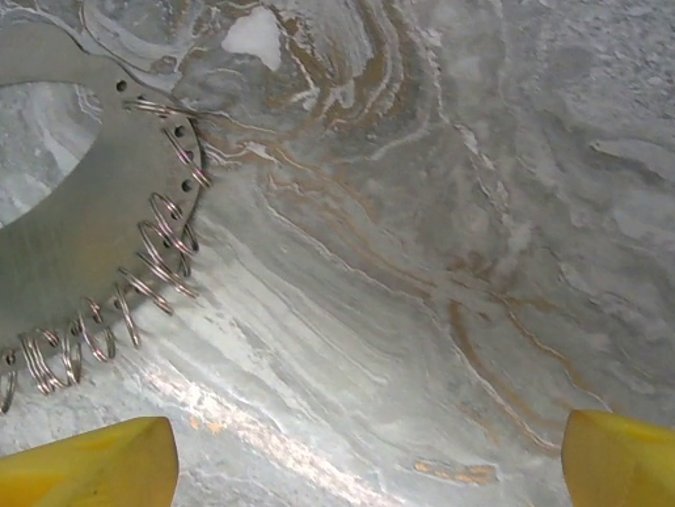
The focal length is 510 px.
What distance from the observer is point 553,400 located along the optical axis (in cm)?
14.3

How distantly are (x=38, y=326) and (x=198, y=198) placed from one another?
7.6cm

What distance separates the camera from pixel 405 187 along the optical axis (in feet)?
0.504

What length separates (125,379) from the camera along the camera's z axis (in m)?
0.177

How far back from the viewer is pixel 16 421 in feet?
0.616

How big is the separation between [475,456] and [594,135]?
3.89 inches

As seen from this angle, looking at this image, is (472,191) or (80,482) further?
(472,191)

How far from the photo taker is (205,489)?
0.556 ft

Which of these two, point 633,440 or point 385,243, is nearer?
point 633,440

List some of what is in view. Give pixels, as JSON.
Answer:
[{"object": "keyring", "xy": [62, 258]}]

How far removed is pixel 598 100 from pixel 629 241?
41mm

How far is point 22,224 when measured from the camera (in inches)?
7.38

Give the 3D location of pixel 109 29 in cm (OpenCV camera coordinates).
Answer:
(-7.9, -7.8, 17.9)

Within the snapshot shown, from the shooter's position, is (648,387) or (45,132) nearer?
(648,387)

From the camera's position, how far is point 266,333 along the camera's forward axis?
0.539 ft

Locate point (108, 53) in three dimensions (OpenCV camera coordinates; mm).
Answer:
(-79, -69, 179)

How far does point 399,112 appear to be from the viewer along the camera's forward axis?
0.506 ft

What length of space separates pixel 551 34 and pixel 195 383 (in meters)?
0.154
